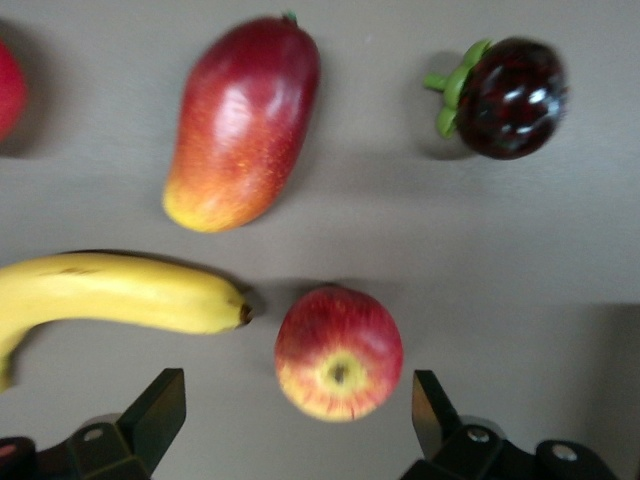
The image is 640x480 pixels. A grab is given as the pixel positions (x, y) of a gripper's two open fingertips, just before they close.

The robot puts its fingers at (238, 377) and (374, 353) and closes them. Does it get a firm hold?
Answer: No

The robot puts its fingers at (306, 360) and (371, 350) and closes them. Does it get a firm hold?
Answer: No

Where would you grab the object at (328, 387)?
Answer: [[264, 353], [410, 332]]

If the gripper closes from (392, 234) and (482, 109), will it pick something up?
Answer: No

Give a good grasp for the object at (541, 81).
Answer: [[474, 22], [505, 178]]

